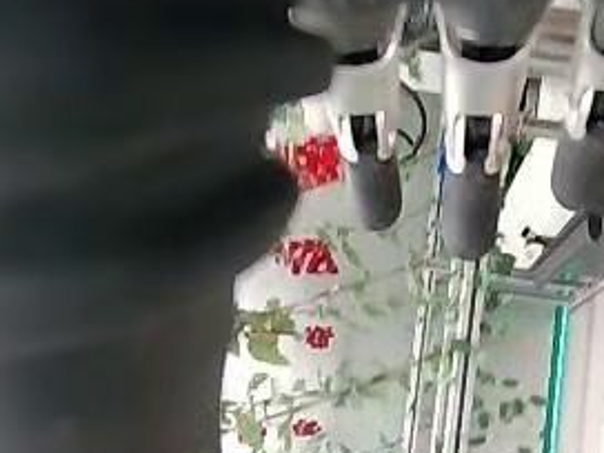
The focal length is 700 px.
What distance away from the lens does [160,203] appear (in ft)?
0.245

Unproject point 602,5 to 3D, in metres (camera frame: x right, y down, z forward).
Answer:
(0.045, -0.032, 0.110)

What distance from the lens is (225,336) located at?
92 millimetres

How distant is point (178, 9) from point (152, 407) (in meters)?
0.043

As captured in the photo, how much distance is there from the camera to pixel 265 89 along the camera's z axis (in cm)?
7.9

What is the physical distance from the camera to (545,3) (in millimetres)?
107

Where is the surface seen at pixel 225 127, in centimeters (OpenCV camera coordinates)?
(-0.8, -1.0, 7.6)

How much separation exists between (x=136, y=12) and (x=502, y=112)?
0.118 m

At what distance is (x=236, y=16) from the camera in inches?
2.90

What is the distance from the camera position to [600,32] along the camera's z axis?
12.7 cm

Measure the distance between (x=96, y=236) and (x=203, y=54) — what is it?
0.020 m

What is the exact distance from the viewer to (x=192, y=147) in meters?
0.074

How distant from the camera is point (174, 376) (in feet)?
0.275

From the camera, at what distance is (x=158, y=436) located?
3.35 inches

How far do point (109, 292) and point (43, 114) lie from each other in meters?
0.018

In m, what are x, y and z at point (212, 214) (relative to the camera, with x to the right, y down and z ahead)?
(-0.009, -0.001, 0.078)
